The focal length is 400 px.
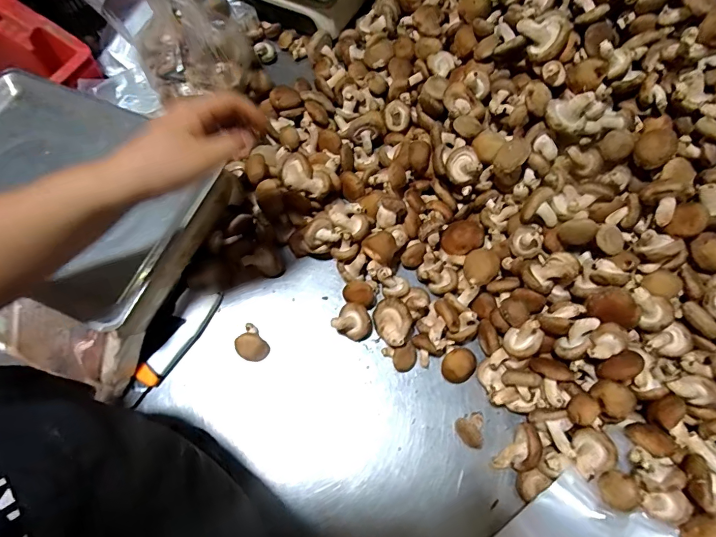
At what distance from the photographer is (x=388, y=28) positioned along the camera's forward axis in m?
0.67

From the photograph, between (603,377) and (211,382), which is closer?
(603,377)

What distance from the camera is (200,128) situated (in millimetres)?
317

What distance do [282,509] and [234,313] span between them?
0.771ft

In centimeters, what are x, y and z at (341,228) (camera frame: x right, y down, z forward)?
(-2.1, -5.1, 49.8)

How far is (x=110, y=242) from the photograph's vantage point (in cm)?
45.2

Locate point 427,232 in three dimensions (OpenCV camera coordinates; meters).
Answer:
(0.092, -0.048, 0.521)

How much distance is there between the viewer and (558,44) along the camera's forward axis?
1.614 feet

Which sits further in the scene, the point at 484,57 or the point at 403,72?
the point at 403,72

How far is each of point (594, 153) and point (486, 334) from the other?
0.876 feet

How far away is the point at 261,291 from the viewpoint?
21.02 inches

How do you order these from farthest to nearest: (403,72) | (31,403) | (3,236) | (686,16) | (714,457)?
(403,72)
(686,16)
(714,457)
(3,236)
(31,403)

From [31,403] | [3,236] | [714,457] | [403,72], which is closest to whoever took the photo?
[31,403]

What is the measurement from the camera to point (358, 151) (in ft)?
1.97

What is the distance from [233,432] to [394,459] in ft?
0.63

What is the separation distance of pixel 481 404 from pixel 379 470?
0.480 ft

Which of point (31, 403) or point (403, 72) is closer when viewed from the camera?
point (31, 403)

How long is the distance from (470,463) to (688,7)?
0.57 m

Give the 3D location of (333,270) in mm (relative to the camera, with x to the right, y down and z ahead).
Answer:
(-34, 3, 545)

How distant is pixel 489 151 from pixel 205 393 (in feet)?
1.52

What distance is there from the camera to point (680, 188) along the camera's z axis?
0.42 meters

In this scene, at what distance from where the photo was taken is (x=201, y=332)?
50.3 cm

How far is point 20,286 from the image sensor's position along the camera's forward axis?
0.32 metres
